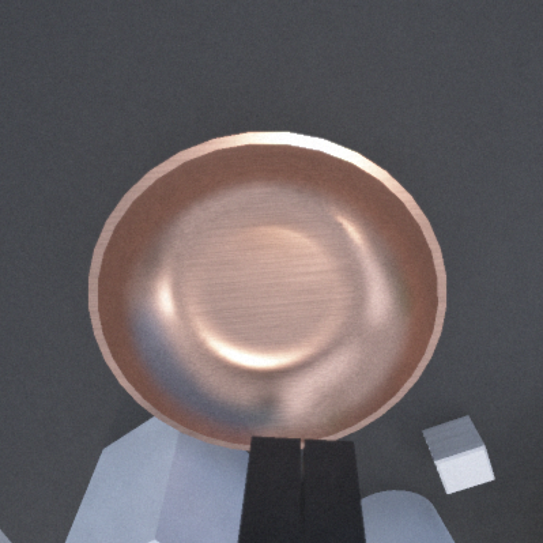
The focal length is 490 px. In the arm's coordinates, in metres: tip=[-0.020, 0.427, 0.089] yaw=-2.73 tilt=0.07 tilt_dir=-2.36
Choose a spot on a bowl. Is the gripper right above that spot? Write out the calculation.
Bowl: at (267, 290)
Spot straight below the gripper: (286, 298)
Gap right in the image ≈ -0.007 m
Gap up in the image ≈ 0.003 m
Image right, in the arm's axes = (cos(yaw), sin(yaw)) = (cos(-2.73), sin(-2.73)) = (-0.916, -0.400)
Image up, in the arm's axes = (-sin(yaw), cos(yaw)) = (0.400, -0.916)
Move = gap right × image right + gap up × image up = -0.007 × (-0.916, -0.400) + 0.003 × (0.400, -0.916) = (0.008, 0.000) m
Goal = tip + move = (-0.020, 0.427) + (0.008, 0.000) = (-0.012, 0.427) m
Distance to move = √(0.008² + 0.000²) = 0.008 m
Lined up (within 0.02 m)? 0.008 < 0.02, so yes
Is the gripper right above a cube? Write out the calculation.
Cube: at (459, 455)
Spot straight below the gripper: (286, 298)
Gap right in the image ≈ 0.079 m
Gap up in the image ≈ -0.066 m
Image right, in the arm's axes = (cos(yaw), sin(yaw)) = (cos(-2.73), sin(-2.73)) = (-0.916, -0.400)
Image up, in the arm's axes = (-sin(yaw), cos(yaw)) = (0.400, -0.916)
Move = gap right × image right + gap up × image up = 0.079 × (-0.916, -0.400) + (-0.066) × (0.400, -0.916) = (-0.099, 0.029) m
Goal = tip + move = (-0.020, 0.427) + (-0.099, 0.029) = (-0.119, 0.456) m
Distance to move = √((-0.099)² + 0.029²) = 0.103 m
Lined up (within 0.02 m)? 0.103 ≥ 0.02, so no
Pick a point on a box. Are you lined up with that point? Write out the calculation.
Box: at (139, 525)
Spot straight below the gripper: (286, 298)
Gap right in the image ≈ -0.049 m
Gap up in the image ≈ -0.057 m
Image right, in the arm's axes = (cos(yaw), sin(yaw)) = (cos(-2.73), sin(-2.73)) = (-0.916, -0.400)
Image up, in the arm's axes = (-sin(yaw), cos(yaw)) = (0.400, -0.916)
Move = gap right × image right + gap up × image up = -0.049 × (-0.916, -0.400) + (-0.057) × (0.400, -0.916) = (0.022, 0.072) m
Goal = tip + move = (-0.020, 0.427) + (0.022, 0.072) = (0.002, 0.499) m
Distance to move = √(0.022² + 0.072²) = 0.075 m
Lined up (within 0.02 m)? 0.075 ≥ 0.02, so no
